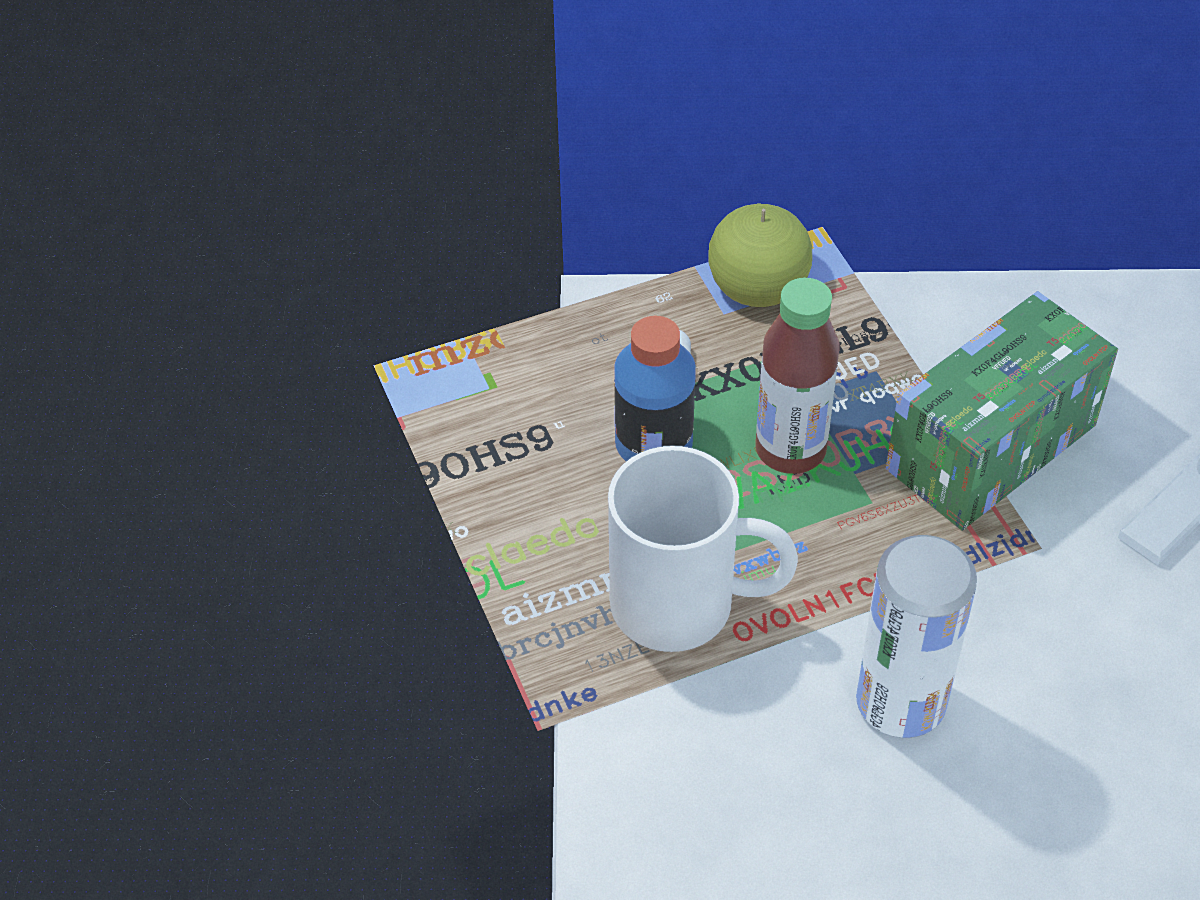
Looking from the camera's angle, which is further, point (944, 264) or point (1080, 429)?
point (944, 264)

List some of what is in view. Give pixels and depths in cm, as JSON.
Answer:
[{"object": "box", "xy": [999, 409], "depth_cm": 118.3}, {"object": "bottle", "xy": [653, 389], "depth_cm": 119.6}]

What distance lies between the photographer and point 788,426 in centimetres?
121.5

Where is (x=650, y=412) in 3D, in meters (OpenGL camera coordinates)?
(0.031, 0.023, -1.208)

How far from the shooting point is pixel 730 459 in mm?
1259

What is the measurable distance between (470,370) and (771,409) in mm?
218

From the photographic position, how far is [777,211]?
131.0cm

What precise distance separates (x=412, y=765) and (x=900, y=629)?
2.976 feet

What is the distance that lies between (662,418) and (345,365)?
3.343 feet

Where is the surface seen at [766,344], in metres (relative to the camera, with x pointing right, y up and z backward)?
(0.101, 0.064, -1.185)

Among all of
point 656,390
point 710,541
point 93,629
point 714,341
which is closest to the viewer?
point 710,541

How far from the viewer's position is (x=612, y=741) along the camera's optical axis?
1.13m

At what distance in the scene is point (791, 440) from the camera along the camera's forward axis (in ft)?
4.02

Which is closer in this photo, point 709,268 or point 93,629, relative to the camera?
point 709,268

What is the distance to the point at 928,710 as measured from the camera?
1.10m

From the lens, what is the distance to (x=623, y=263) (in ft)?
5.96

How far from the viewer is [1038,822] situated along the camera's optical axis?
1.10 m

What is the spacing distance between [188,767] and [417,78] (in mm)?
1000
